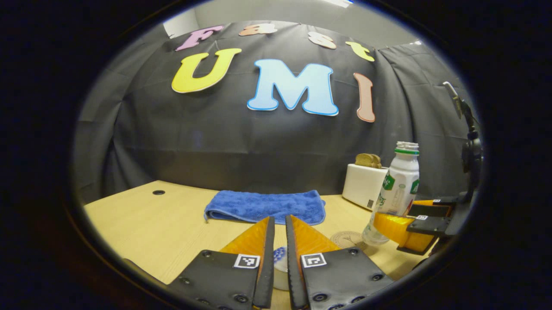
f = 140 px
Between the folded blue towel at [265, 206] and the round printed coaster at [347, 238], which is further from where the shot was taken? the folded blue towel
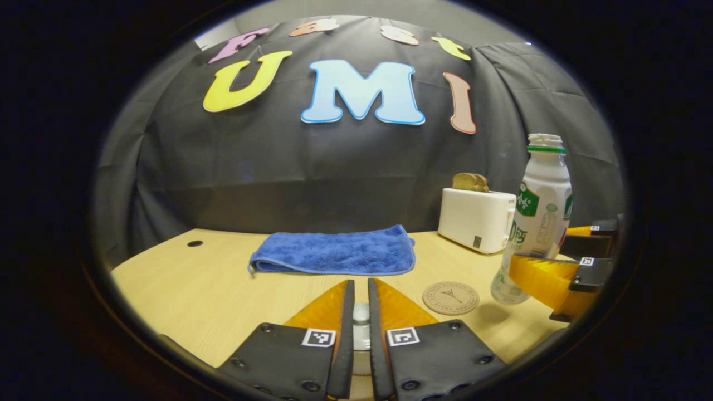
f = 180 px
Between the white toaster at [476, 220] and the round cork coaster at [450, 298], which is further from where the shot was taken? the white toaster
